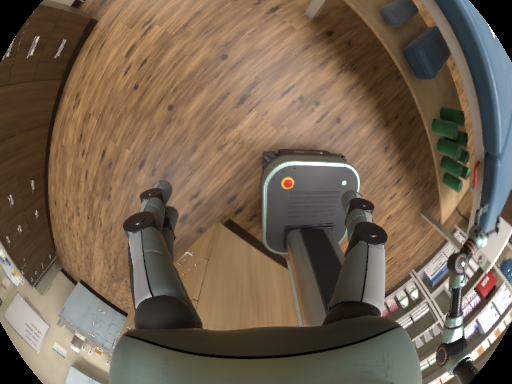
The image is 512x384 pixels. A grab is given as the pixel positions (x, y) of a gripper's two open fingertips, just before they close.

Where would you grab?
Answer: [[287, 193], [288, 173]]

